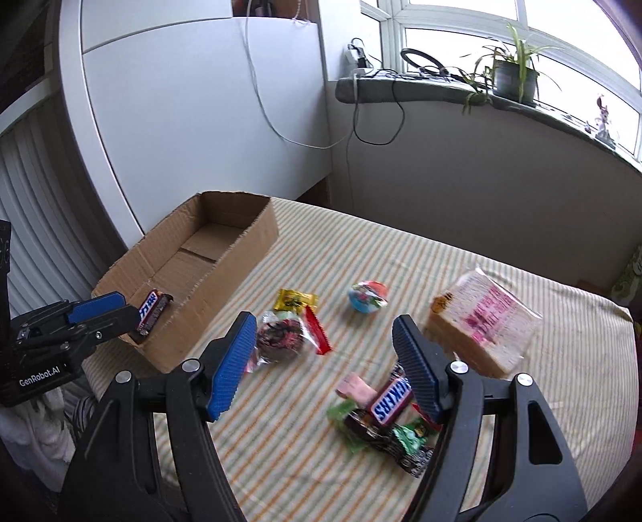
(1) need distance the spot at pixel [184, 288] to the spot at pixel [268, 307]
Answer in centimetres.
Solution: ~12.9 centimetres.
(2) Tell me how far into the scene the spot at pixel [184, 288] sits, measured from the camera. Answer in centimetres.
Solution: ~29.4 centimetres.
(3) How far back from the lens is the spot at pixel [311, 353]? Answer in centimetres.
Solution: ~22.3 centimetres.
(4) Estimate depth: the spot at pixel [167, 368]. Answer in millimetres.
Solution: ~197 millimetres.
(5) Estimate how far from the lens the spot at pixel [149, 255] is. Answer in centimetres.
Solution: ~30.9 centimetres.
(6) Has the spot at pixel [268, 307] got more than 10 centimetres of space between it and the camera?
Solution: Yes.
